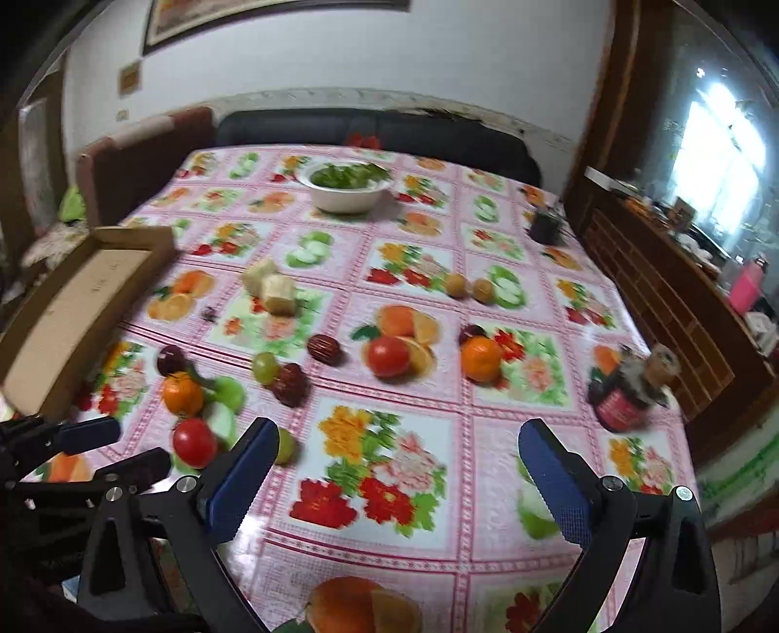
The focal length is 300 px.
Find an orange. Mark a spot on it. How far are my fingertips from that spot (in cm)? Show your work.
Where the fingertips would meet: at (400, 418), depth ≈ 12.9 cm
Orange: at (480, 354), depth ≈ 23.2 cm
Ahead = object depth − fingertip depth = 23.2 − 12.9 = 10.3 cm
Right of the fingertips ≈ 6.4 cm
Down from the fingertips ≈ -2.1 cm
Straight-line distance = √(ahead² + right² + down²) = √(10.3² + 6.4² + (-2.1)²) = 12.3 cm
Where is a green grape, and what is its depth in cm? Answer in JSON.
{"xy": [263, 365], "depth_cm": 20.6}
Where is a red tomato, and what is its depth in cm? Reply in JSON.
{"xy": [195, 447], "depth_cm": 14.6}
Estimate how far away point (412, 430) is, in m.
0.207
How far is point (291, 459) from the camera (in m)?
0.177
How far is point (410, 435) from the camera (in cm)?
20.5
